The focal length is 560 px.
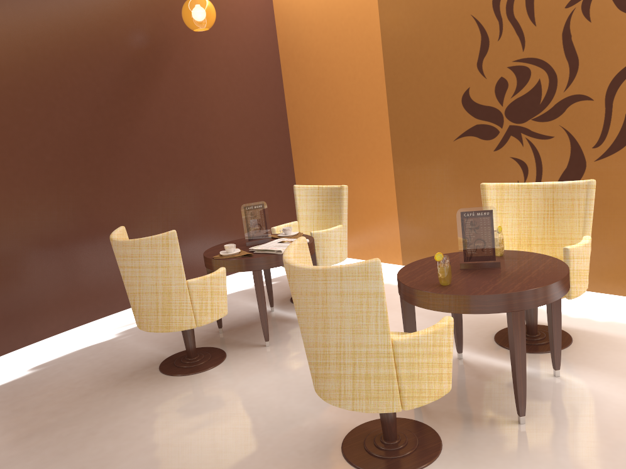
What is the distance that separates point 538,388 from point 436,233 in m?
2.23

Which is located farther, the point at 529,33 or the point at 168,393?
the point at 529,33

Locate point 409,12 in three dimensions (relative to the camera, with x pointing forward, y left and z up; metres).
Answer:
(4.80, -0.83, 1.91)

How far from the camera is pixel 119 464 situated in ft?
9.13

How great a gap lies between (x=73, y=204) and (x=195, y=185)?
125 cm

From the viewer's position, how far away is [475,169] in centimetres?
464

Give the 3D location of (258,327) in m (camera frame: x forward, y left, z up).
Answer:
(4.53, 0.44, -0.76)

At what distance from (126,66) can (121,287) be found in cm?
201

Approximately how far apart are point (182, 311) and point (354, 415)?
1.30m

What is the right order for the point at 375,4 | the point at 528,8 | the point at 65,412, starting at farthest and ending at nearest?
the point at 375,4 → the point at 528,8 → the point at 65,412

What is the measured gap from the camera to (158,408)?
3.34 metres

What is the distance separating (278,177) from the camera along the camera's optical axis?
20.7 ft

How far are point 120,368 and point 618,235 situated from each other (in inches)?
144

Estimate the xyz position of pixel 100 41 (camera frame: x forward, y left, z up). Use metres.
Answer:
(4.86, 1.86, 1.69)

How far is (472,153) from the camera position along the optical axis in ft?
15.2

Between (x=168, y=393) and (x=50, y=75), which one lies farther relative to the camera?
(x=50, y=75)

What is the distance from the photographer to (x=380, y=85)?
5.22 metres

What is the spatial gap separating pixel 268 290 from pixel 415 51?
2441mm

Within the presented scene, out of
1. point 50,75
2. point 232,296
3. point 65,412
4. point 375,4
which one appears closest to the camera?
point 65,412

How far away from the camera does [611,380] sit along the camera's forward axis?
3024mm

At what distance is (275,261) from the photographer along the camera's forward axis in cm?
398

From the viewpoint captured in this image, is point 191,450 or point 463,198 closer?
point 191,450

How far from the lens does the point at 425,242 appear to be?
5.21 meters
